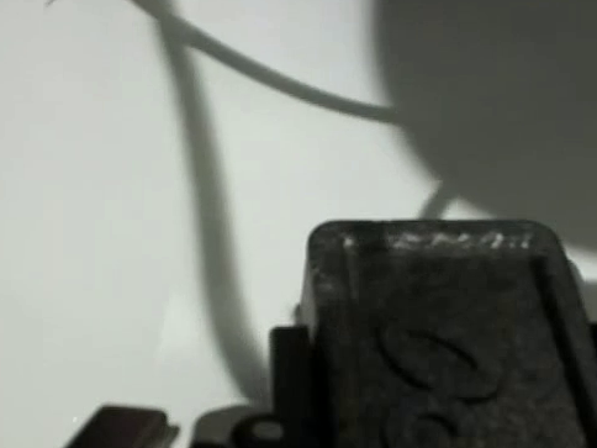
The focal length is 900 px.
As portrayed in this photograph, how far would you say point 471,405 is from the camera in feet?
0.460

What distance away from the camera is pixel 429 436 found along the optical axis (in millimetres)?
136

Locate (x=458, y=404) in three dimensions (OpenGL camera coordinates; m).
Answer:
(0.025, -0.028, -0.140)

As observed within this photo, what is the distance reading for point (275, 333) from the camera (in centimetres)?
15.6

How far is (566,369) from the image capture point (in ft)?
0.480

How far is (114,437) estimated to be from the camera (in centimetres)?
11.5

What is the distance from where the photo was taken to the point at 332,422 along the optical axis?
13.7 centimetres

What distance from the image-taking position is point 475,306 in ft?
0.508

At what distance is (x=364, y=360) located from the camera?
145 millimetres

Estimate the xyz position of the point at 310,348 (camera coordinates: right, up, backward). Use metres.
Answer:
(0.002, -0.021, -0.151)

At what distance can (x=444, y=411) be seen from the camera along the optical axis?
0.139 m
